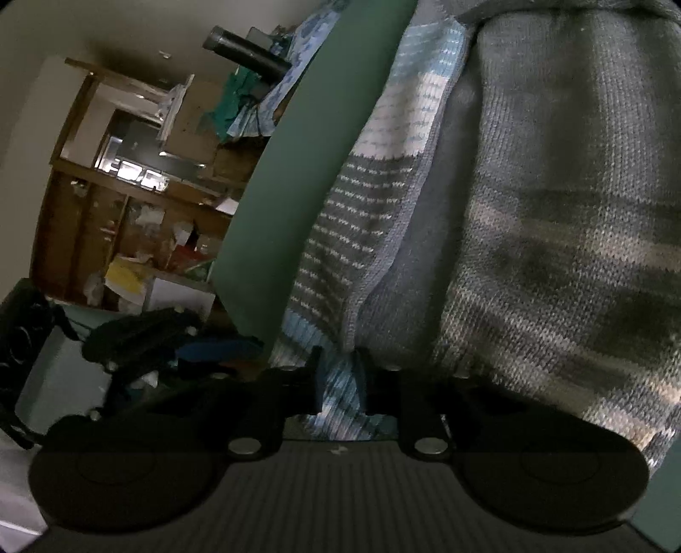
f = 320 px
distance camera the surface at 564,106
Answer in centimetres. about 9.6 cm
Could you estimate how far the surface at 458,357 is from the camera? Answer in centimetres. about 11.4 cm
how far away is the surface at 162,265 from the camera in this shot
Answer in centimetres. about 234.3 cm
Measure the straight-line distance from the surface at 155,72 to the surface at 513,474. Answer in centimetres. about 238.6 cm
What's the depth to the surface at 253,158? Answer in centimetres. about 137.2 cm
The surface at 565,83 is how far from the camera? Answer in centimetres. about 9.5 cm
